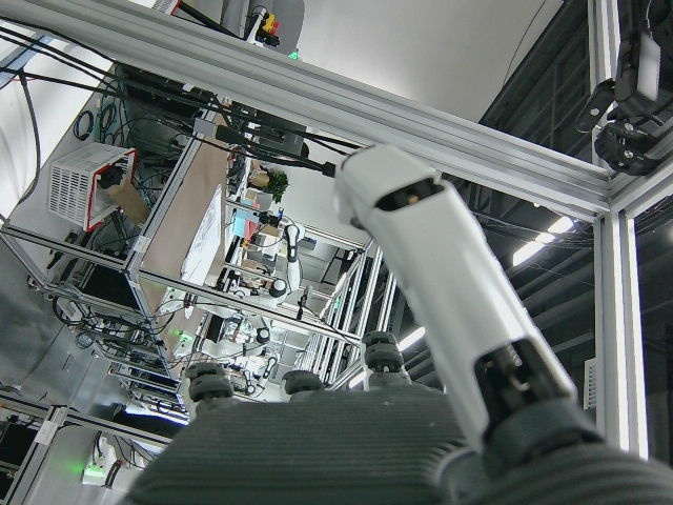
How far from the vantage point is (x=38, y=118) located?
109.0 centimetres

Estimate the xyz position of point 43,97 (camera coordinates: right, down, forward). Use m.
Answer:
(-0.659, -0.355, 1.086)

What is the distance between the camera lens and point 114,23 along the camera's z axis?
49.3cm

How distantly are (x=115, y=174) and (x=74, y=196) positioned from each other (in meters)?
0.25

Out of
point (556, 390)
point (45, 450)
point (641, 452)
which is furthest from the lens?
point (45, 450)

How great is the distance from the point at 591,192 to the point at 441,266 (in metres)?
0.52

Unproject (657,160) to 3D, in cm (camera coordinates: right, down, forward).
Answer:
(32.1, -9.6, 48.8)

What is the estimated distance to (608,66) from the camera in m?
0.65

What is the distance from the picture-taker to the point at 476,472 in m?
0.10

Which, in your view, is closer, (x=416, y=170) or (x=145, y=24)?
(x=416, y=170)

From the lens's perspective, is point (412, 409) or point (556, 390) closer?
point (556, 390)

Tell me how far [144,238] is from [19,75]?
1.34 meters

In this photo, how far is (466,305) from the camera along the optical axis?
0.11 meters

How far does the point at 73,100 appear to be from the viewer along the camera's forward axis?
1.22 meters

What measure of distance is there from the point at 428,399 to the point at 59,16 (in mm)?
545

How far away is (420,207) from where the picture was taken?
0.13m

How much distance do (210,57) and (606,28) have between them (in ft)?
1.81

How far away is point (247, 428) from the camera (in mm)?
120

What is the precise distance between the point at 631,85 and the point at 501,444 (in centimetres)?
44.3

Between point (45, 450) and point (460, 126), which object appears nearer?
point (460, 126)

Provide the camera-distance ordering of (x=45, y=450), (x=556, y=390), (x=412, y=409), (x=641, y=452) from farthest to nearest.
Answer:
(x=45, y=450) → (x=641, y=452) → (x=412, y=409) → (x=556, y=390)

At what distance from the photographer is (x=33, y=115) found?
3.238 feet

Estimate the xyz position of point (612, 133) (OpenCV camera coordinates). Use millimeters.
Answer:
(281, -126, 497)
